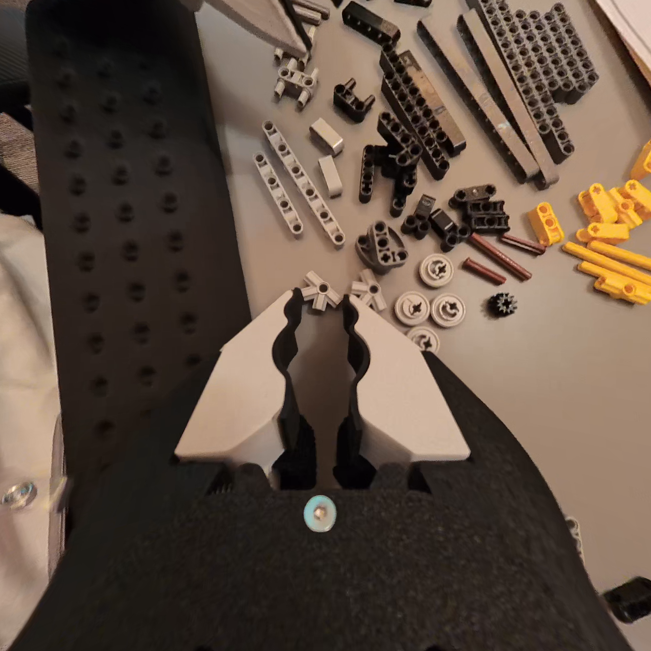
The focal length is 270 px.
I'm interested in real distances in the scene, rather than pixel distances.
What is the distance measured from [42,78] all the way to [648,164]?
0.342m

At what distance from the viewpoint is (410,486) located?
0.065 metres

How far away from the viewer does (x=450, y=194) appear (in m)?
0.160

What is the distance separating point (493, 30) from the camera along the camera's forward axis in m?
0.162

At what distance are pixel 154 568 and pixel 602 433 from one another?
19.8 centimetres

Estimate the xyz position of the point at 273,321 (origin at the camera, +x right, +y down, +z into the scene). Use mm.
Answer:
(-21, -2, 109)

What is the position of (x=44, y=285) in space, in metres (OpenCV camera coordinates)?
(-0.171, -0.024, 0.166)

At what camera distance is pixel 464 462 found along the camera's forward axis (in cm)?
6.2

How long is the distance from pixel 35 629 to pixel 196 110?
0.205m

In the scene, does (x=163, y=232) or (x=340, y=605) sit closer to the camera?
(x=340, y=605)

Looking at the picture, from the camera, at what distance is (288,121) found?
16.9cm

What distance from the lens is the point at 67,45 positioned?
15.6cm

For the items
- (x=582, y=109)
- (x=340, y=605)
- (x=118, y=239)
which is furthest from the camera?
(x=582, y=109)

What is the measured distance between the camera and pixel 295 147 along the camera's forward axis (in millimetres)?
167

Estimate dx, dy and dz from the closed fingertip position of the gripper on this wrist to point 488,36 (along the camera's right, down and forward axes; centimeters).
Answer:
(9.7, -15.6, 0.9)

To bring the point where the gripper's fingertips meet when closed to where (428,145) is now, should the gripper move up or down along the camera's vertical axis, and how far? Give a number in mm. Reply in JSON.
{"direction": "up", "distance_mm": 91}

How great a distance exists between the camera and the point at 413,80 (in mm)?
160

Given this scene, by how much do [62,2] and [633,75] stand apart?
0.340m

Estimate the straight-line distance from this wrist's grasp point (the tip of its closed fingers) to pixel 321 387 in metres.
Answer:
0.049

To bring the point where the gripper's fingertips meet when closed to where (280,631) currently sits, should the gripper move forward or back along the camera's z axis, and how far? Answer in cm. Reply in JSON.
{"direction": "back", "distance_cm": 11.5}

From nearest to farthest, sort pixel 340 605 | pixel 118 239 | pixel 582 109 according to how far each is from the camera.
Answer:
pixel 340 605
pixel 118 239
pixel 582 109

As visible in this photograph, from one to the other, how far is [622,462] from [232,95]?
302 mm

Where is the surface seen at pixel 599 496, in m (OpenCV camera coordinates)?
(0.139, 0.087, 0.139)

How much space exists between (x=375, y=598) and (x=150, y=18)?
26.9cm

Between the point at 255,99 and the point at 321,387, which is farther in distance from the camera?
the point at 255,99

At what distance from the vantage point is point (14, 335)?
0.500 ft
